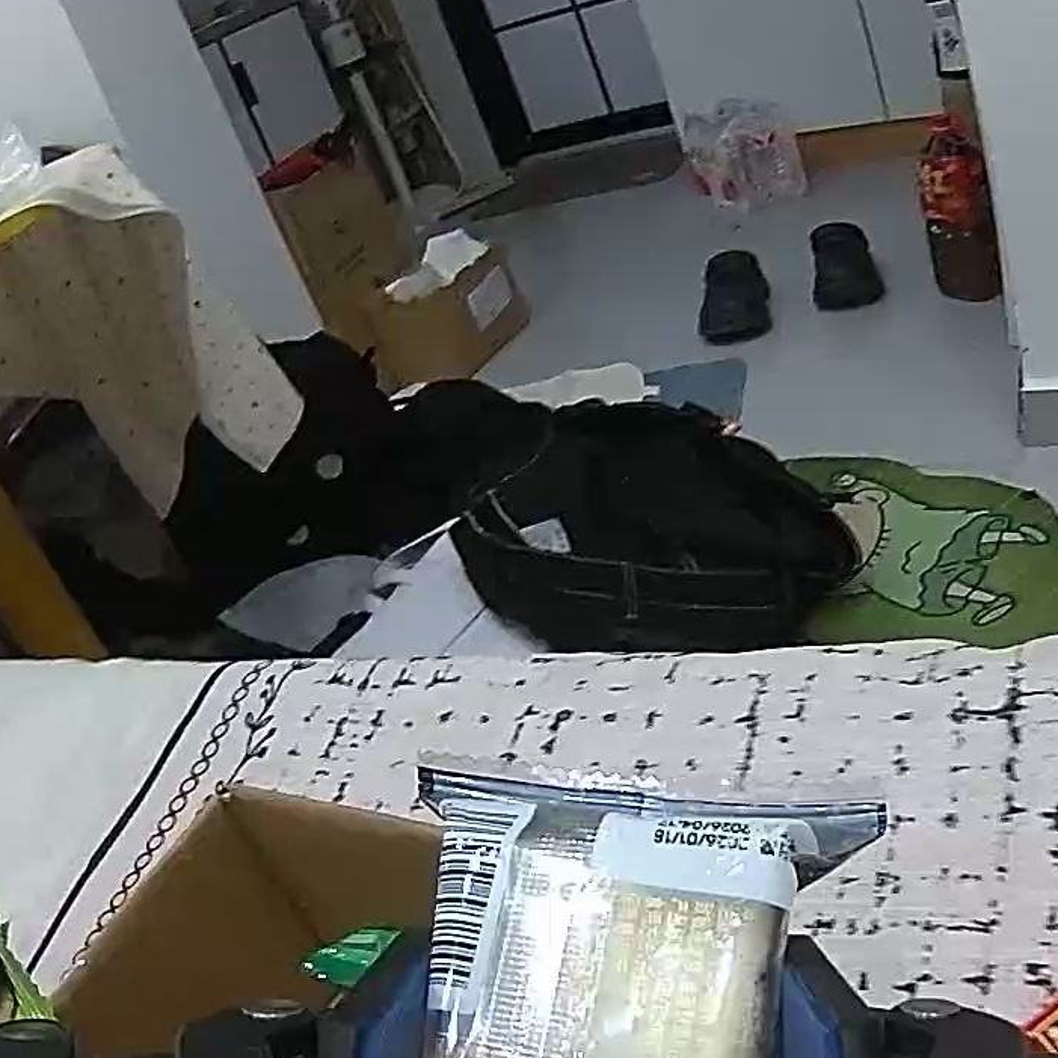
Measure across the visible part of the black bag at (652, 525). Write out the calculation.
True size ≈ 40.1 cm
Edge pixels: (456, 525), (842, 525)
Size in pixels = 842 - 456 = 386 px
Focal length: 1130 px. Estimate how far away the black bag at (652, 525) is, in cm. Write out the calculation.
Depth = focal length · true size / size in pixels = 1130 · 40.1 / 386 = 117.4 cm
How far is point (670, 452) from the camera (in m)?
1.161
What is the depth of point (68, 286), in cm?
111.2
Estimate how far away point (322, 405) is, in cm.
145.3
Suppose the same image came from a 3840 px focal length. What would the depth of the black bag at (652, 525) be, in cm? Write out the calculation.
Depth = focal length · true size / size in pixels = 3840 · 40.1 / 386 = 398.9 cm
